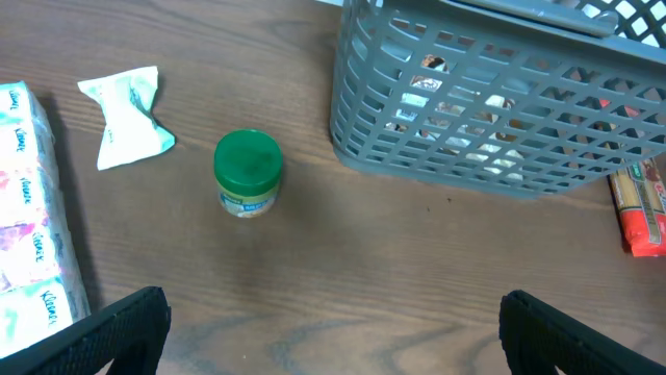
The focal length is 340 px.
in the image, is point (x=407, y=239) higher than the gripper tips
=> Yes.
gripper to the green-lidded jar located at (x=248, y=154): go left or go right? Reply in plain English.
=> For alignment with the green-lidded jar located at (x=248, y=154), the direction of travel is left.
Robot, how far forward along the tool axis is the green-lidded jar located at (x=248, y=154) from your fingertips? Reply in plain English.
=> The forward offset of the green-lidded jar located at (x=248, y=154) from the gripper's fingertips along the gripper's pointing direction is 0.240 metres.
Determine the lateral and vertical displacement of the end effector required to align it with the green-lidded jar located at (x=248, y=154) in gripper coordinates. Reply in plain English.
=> To line the gripper up with the green-lidded jar located at (x=248, y=154) in its own frame, it should move 0.085 metres left and 0.044 metres down.
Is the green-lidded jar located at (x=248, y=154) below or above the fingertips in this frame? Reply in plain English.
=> The green-lidded jar located at (x=248, y=154) appears above the fingertips in the frame.
